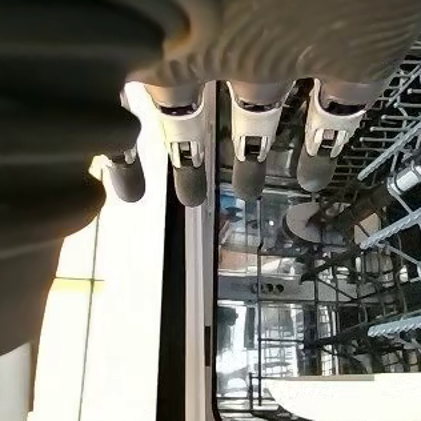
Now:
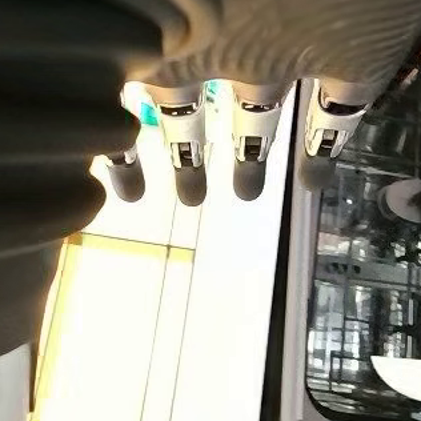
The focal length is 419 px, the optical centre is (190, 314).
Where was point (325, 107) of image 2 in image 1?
on the gripper
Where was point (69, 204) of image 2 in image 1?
on the gripper
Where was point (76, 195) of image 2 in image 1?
on the gripper
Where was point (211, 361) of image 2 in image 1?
[100, 404]
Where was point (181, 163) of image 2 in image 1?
on the gripper
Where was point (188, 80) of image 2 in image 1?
on the gripper
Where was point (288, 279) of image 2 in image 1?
[185, 309]
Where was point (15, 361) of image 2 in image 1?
on the gripper
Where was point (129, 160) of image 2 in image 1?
on the gripper
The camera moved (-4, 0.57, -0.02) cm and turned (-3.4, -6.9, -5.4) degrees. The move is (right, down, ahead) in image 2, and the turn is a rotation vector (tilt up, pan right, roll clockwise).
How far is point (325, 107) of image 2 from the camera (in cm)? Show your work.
In image 1: it moves with the camera, so can't triangulate
Depth by eye ≈ 11.7 cm
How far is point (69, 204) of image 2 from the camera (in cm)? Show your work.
In image 1: it moves with the camera, so can't triangulate
Depth by eye ≈ 6.0 cm
